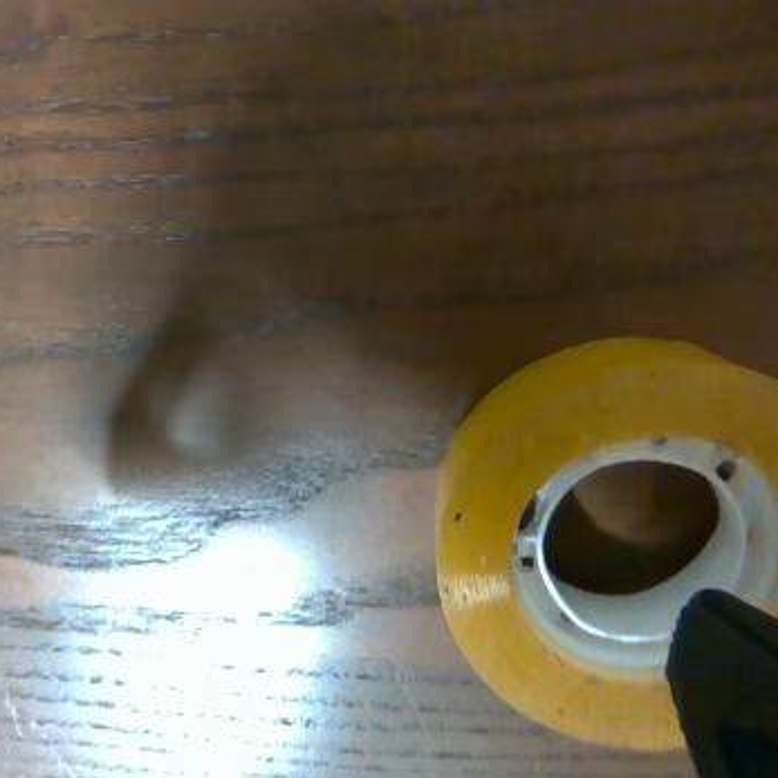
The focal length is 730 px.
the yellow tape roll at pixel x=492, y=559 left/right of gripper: right
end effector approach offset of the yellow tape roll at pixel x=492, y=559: 0.9 centimeters
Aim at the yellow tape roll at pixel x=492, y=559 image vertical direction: up
